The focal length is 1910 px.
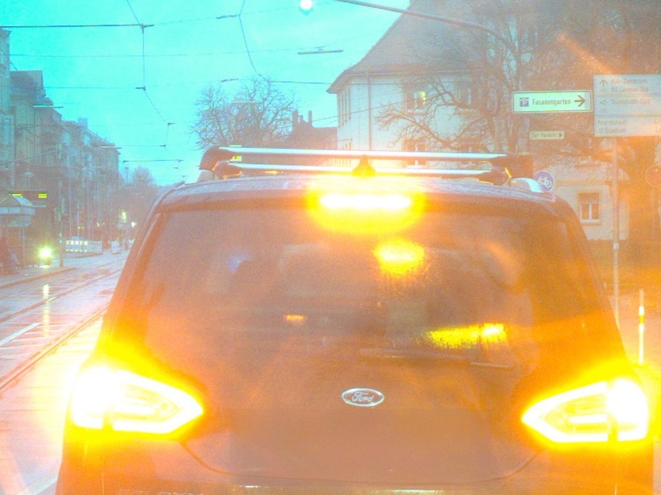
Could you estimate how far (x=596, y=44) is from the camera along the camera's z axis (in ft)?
177

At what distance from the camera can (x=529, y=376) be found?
5220 millimetres

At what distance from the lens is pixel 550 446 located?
518cm

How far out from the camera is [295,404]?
5.20 meters

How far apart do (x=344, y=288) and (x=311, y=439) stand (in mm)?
418

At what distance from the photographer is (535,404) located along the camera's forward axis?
5.15m

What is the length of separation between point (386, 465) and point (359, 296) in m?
0.46

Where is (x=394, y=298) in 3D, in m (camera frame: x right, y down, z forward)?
(0.17, 0.14, 5.21)

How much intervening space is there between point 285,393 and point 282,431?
10 centimetres

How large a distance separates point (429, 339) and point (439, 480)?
0.39 metres

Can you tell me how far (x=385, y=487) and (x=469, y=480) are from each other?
0.25 m

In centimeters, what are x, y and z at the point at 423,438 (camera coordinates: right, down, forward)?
(25, 52, 519)

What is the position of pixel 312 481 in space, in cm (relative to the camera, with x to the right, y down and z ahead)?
(-5, 63, 515)

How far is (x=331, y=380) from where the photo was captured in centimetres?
522

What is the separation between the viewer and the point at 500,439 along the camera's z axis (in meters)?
5.17

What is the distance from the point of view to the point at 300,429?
17.0ft

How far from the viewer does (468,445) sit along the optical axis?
5.16m

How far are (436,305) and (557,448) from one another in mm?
512
